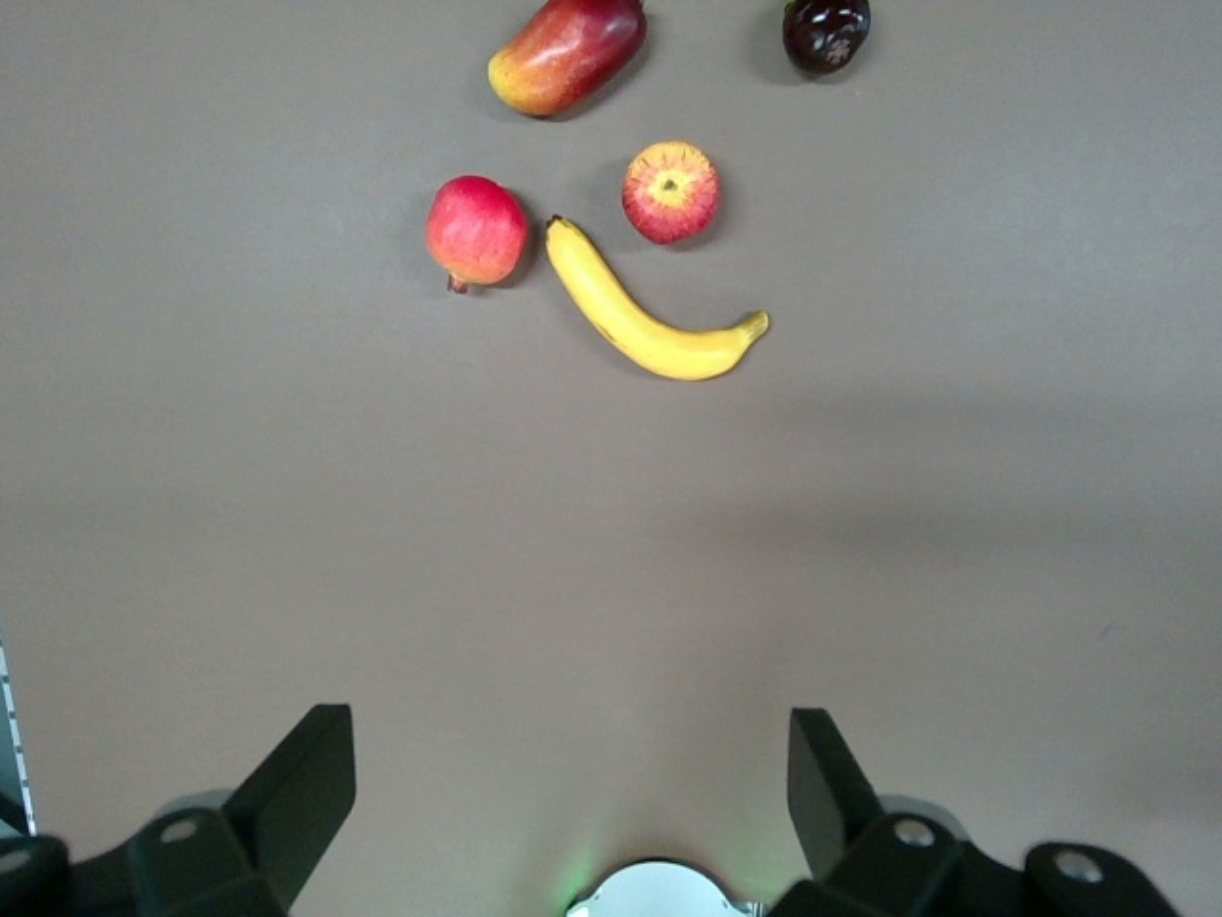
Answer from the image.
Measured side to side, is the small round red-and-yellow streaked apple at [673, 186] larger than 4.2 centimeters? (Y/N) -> Y
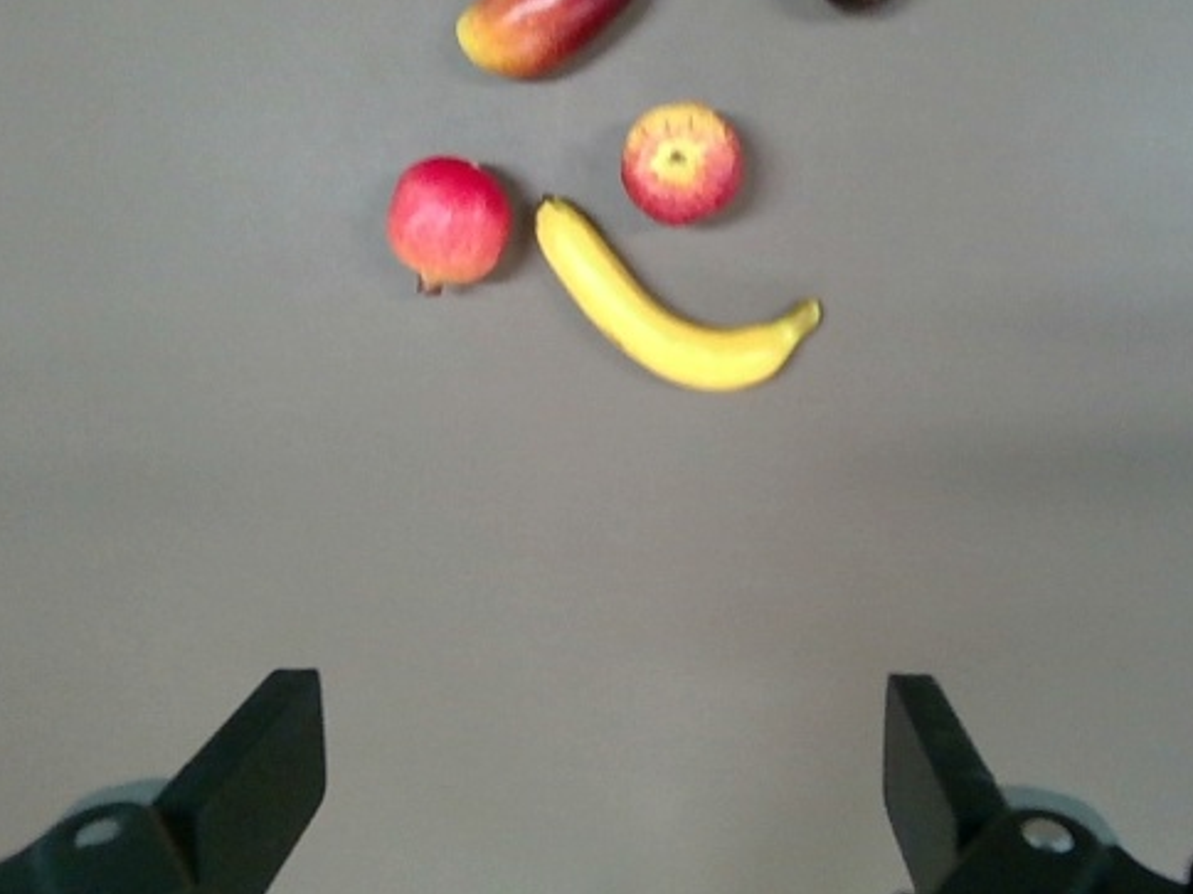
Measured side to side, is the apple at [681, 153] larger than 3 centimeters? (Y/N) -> Y
